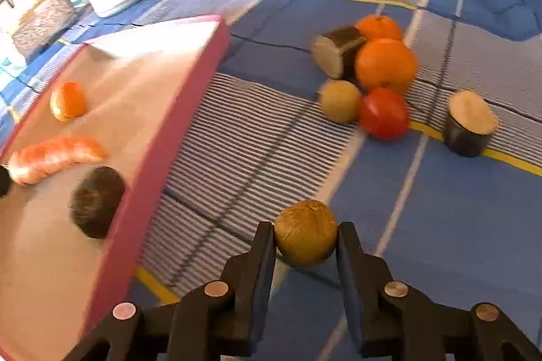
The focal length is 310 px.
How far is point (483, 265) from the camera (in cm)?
12.2
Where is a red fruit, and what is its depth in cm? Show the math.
Location: (383, 113)
Endpoints: (383, 88), (383, 140)
Size in the image = 140 - 88 = 52 px
Physical size: about 3.1 cm
Depth = focal length * physical size / size in the image = 310 * 3.1 / 52 = 18.5 cm
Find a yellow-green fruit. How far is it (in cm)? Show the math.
Location: (339, 100)
Endpoints: (334, 121), (343, 80)
Size in the image = sqrt((343 - 334)^2 + (121 - 80)^2) = 42 px
Physical size: about 2.7 cm
Depth = focal length * physical size / size in the image = 310 * 2.7 / 42 = 19.9 cm
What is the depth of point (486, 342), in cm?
5.3
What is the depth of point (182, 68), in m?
0.247
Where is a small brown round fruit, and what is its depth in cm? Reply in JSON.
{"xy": [306, 232], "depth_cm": 11.1}
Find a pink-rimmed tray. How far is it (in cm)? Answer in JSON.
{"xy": [181, 111], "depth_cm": 18.8}
